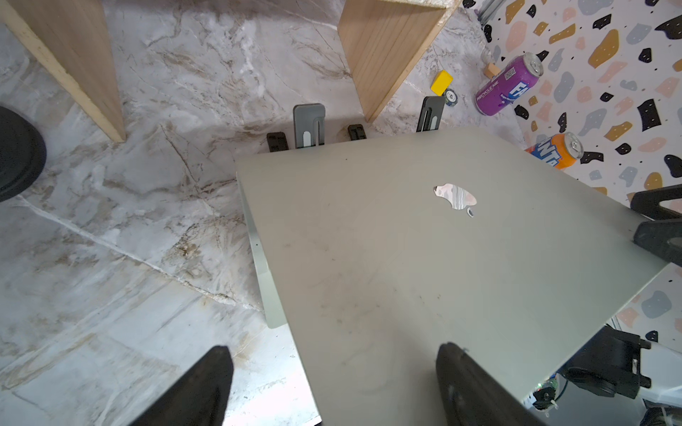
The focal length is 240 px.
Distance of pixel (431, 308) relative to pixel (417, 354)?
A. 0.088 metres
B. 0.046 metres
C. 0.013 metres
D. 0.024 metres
D.
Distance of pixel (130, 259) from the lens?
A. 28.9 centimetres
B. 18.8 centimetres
A.
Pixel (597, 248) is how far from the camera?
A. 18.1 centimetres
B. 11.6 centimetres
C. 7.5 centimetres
A.
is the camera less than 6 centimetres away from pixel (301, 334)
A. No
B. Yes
A.
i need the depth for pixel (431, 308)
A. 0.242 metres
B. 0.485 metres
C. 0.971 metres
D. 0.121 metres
D.
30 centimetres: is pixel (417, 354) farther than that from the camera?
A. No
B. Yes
A.
